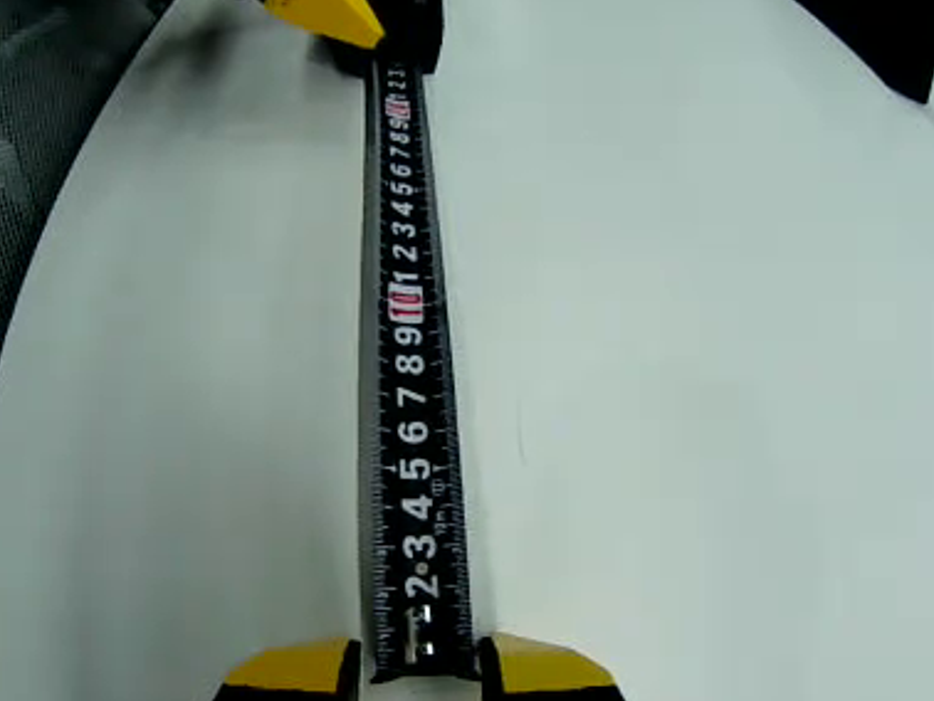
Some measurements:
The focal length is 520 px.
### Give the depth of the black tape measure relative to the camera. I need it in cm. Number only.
11.4

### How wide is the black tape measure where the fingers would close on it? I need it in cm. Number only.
2.4

